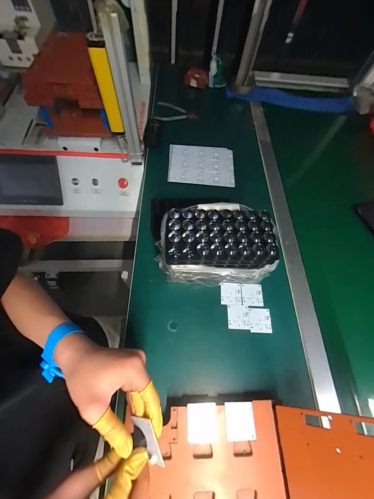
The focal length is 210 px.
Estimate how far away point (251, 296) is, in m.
0.46
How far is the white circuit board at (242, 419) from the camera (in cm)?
33.6
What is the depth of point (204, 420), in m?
0.33
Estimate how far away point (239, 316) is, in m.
0.44
